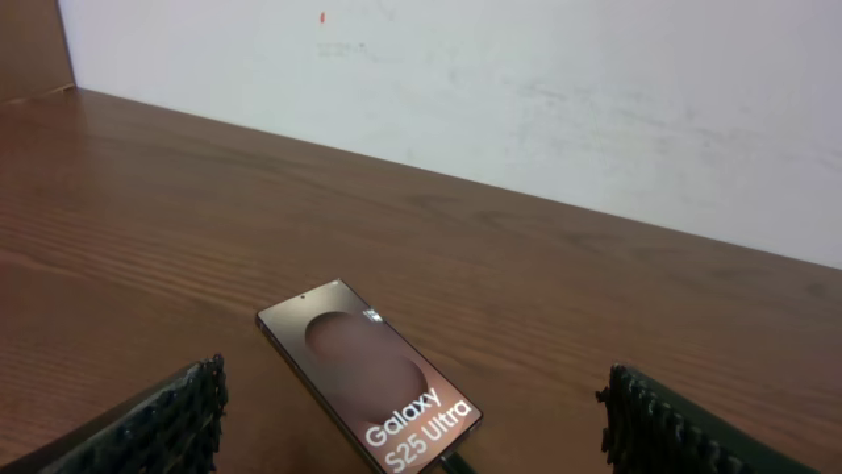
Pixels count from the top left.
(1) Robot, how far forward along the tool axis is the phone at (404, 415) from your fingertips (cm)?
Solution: It's 12.1 cm.
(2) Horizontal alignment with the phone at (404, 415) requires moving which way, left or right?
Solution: Hmm, left.
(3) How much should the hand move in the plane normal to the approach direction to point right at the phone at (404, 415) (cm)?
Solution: Shift 1.2 cm to the left and 14.6 cm down.
